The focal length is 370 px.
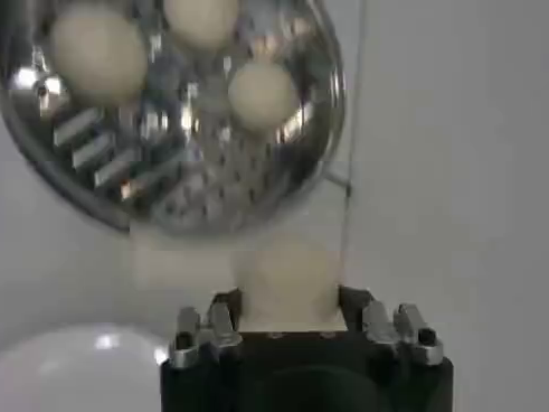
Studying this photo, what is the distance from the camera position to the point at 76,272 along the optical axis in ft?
1.39

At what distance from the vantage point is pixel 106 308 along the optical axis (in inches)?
17.07

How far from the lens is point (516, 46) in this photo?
24.30 inches

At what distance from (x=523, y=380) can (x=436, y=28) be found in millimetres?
580

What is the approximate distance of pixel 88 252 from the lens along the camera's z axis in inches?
17.07

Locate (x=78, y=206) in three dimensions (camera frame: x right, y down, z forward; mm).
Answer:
(-157, 1, 292)

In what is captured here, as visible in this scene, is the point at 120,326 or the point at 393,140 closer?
the point at 120,326

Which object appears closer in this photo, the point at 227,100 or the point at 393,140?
the point at 227,100

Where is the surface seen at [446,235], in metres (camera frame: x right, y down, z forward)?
(0.266, 0.046, 0.560)

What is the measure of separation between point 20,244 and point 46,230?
1.15 inches

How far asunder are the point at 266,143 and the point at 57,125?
0.20 metres

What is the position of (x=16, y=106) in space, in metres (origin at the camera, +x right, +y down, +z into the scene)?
(-0.206, -0.079, 0.289)

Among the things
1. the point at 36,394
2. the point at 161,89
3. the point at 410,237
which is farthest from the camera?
the point at 410,237

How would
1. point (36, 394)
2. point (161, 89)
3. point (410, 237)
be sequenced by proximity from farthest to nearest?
point (410, 237) → point (36, 394) → point (161, 89)

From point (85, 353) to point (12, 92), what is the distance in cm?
28.5

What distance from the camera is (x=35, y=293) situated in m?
0.40

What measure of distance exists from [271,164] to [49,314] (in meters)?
0.30

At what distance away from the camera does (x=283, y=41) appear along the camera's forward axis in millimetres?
400

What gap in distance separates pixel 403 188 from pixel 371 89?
187mm

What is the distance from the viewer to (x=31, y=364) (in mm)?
385

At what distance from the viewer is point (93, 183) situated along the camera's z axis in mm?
313

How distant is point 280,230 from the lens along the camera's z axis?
55.7cm

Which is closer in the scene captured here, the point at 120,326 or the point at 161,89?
the point at 161,89
